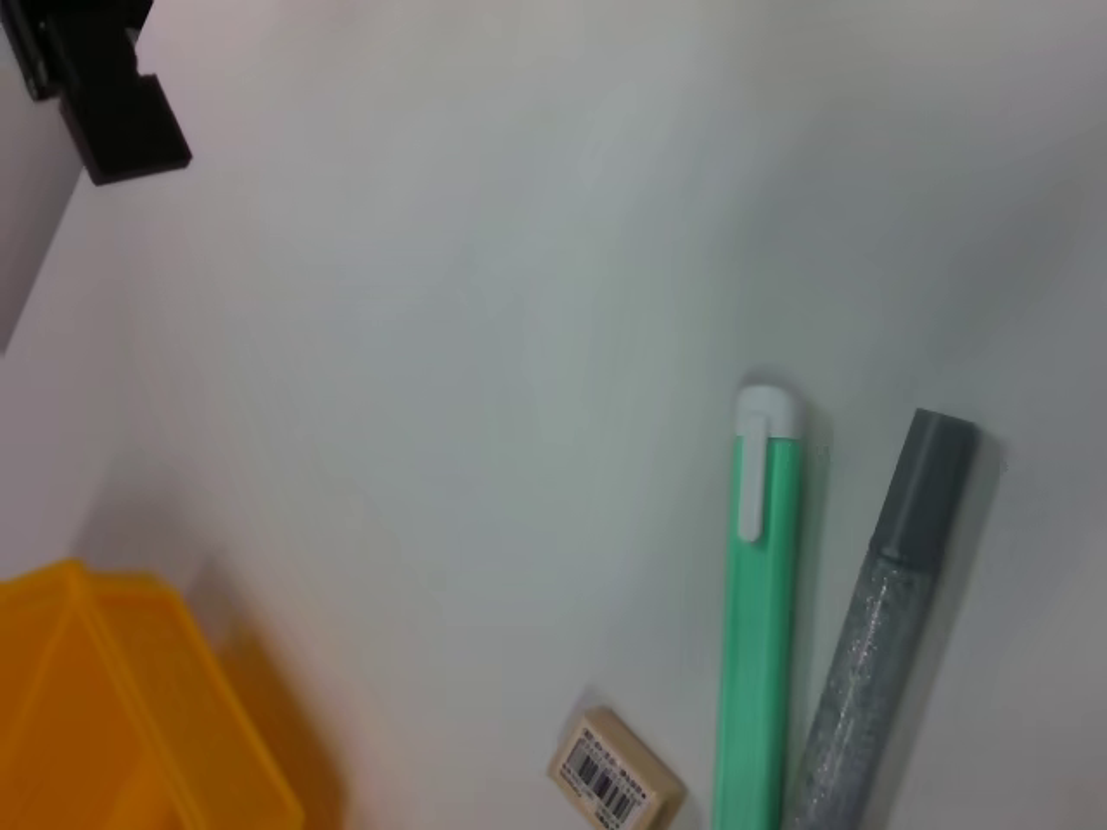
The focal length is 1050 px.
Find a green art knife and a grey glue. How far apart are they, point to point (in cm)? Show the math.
Green art knife: pixel (756, 625), depth ≈ 24.6 cm
Grey glue: pixel (881, 657), depth ≈ 22.6 cm
Offset across the image ≈ 2.3 cm
Depth offset = 24.6 - 22.6 = 2.0 cm
Straight-line distance = sqrt(offset across the image^2 + depth offset^2) = sqrt(2.3^2 + 2.0^2) = 3.0 cm
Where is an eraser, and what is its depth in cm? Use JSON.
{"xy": [614, 777], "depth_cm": 26.7}
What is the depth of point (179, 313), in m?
0.448
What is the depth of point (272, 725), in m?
0.381
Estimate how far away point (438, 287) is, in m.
0.344
